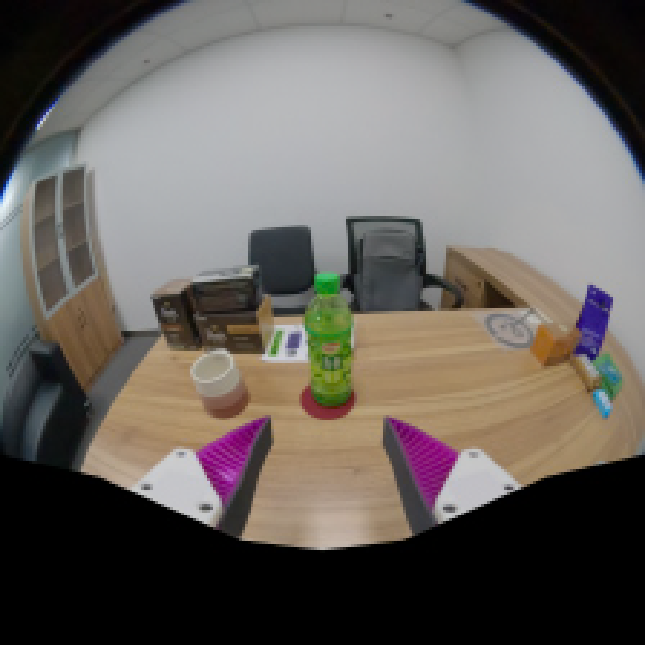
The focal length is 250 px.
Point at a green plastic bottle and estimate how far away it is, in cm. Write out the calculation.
Pixel: (332, 338)
Edge pixels: (309, 339), (349, 339)
Size in the image = 349 − 309 = 40 px
Physical size ≈ 5.2 cm
Distance from the camera = focal length × physical size ÷ size in the image = 250 × 5.2 ÷ 40 = 32.5 cm
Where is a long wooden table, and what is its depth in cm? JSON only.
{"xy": [433, 404], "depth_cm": 36.4}
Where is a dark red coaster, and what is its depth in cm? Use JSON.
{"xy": [329, 407], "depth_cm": 37.7}
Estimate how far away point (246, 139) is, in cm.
123.4
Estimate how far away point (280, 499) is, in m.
0.247
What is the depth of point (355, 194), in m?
1.427
